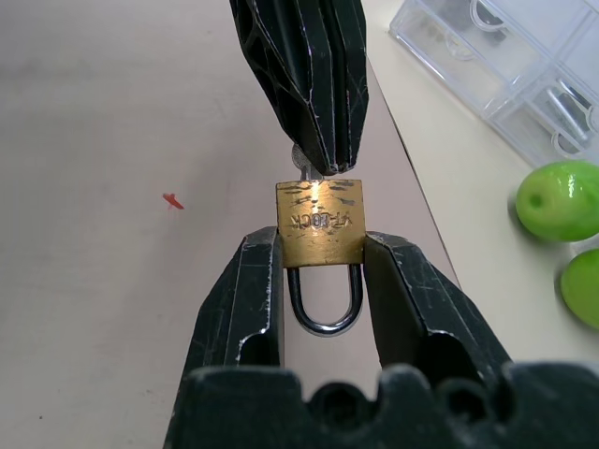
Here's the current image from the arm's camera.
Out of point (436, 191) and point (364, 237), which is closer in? I'd say point (364, 237).
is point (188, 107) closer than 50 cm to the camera Yes.
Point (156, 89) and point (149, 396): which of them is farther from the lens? Point (156, 89), by depth.
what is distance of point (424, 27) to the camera I'd estimate 39.5 cm.
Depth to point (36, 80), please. Point (36, 80) sits about 24.6 cm away.
